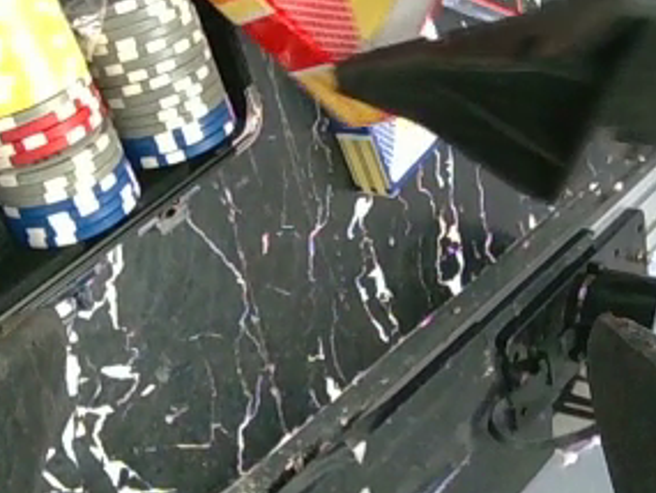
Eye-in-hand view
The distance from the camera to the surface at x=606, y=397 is 141 mm.
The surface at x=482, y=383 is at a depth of 522 mm.
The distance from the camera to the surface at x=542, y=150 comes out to 265 mm.
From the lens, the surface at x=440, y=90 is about 264 mm away.
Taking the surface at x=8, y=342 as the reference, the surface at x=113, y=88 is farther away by 140 mm.
